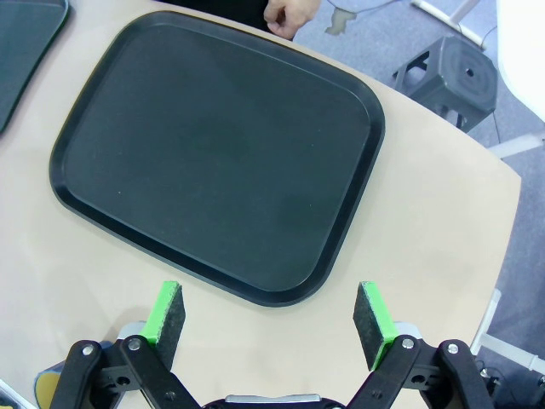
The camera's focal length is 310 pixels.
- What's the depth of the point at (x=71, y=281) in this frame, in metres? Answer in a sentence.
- The distance from the camera to the point at (x=71, y=281) is 0.303 metres.
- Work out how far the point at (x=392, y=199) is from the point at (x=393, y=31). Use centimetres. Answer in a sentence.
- The vector from the point at (x=392, y=199) to the point at (x=393, y=31) has a length of 142.1 centimetres.
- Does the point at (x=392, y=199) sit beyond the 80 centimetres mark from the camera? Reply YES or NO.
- NO.
